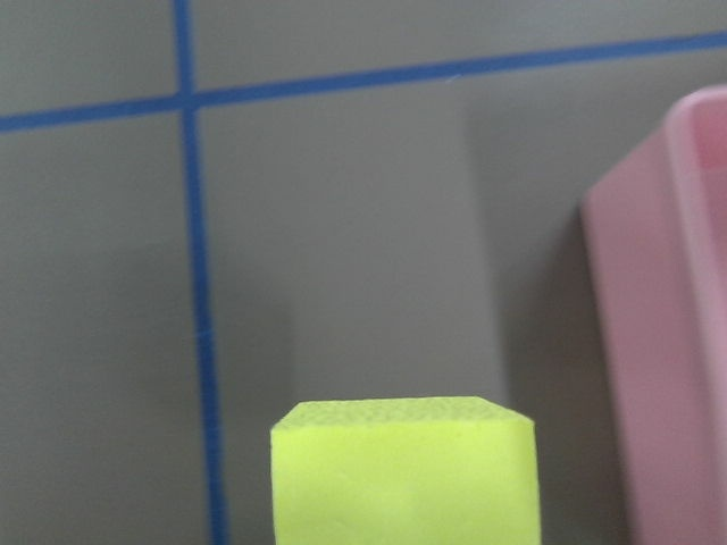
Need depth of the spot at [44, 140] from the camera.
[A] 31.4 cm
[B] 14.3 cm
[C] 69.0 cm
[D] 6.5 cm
[A]
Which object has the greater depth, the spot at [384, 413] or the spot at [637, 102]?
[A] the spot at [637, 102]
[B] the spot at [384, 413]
[A]
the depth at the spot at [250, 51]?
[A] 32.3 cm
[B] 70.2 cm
[A]
